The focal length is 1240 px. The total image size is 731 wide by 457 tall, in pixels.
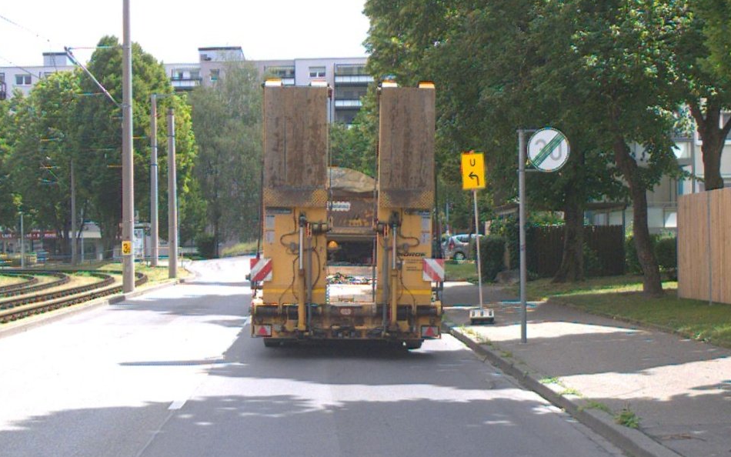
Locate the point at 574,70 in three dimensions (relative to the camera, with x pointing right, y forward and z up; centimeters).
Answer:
(386, 2300, 278)

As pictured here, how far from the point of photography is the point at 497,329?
807 inches

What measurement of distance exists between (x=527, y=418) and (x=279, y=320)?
563 cm

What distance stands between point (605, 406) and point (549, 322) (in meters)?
10.8

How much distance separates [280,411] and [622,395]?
3.29m

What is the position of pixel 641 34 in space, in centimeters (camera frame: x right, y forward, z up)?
(506, 2286, 340)

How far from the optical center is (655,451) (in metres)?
8.95

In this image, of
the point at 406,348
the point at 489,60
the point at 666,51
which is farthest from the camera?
the point at 489,60

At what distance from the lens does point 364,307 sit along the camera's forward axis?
16.1 metres

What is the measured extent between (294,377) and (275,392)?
71.1 inches

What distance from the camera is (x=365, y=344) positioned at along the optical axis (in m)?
19.0

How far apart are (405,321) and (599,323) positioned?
19.1 feet

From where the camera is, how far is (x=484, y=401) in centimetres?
1223

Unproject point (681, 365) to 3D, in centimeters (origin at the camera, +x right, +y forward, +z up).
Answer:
(359, 1412, -147)

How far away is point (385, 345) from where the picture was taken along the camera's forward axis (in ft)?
61.2

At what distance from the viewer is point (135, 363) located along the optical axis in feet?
52.1

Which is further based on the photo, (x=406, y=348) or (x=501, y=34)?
(x=501, y=34)

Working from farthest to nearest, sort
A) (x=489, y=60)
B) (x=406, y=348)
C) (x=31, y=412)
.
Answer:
(x=489, y=60) > (x=406, y=348) > (x=31, y=412)

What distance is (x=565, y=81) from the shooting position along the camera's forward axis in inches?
1032

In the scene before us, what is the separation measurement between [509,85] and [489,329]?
587cm

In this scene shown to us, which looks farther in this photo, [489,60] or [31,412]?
[489,60]

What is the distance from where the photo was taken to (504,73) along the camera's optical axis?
25330mm
